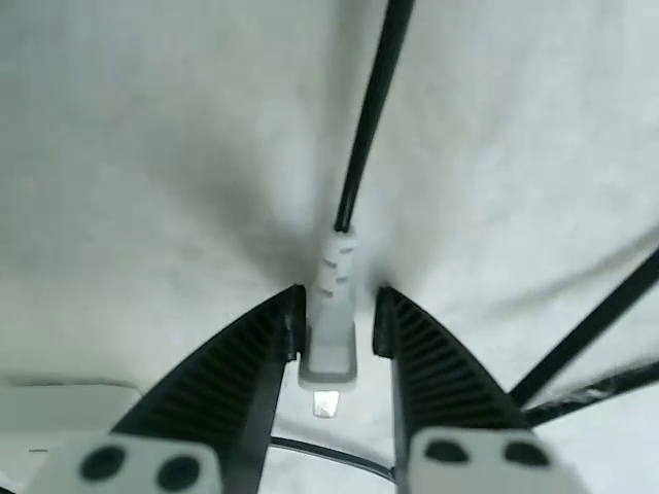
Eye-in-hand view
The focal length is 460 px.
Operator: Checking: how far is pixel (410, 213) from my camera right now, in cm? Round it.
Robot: 11
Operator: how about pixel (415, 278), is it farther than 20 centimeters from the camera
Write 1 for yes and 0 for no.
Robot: 0
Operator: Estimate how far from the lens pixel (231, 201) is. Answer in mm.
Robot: 107
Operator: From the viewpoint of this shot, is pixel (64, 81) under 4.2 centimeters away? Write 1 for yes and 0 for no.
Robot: 0
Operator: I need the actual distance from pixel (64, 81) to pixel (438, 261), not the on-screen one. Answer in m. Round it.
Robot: 0.09
